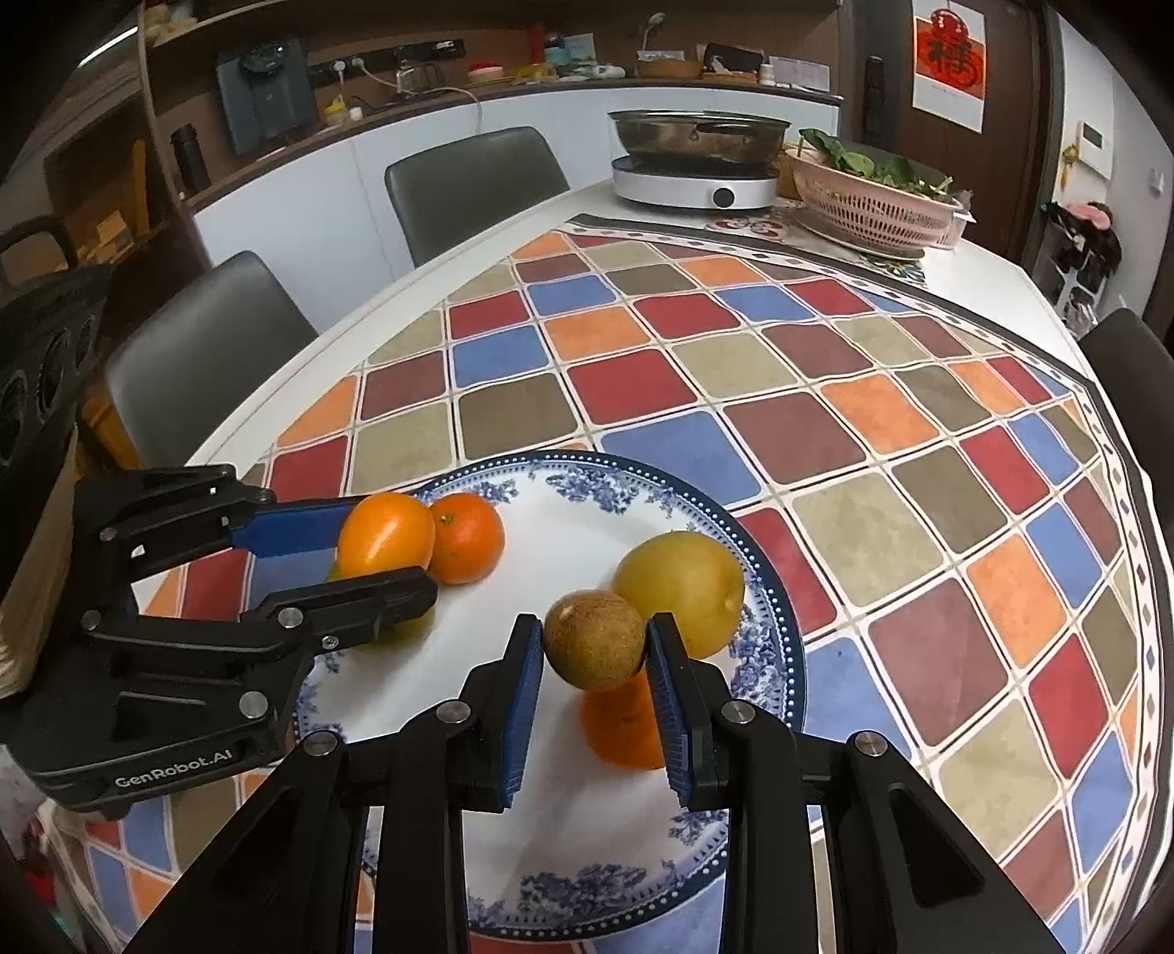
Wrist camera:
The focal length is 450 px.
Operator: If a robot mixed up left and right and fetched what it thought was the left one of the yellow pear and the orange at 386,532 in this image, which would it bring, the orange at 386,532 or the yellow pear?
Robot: the yellow pear
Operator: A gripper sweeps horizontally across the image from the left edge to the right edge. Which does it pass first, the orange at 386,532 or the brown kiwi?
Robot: the orange
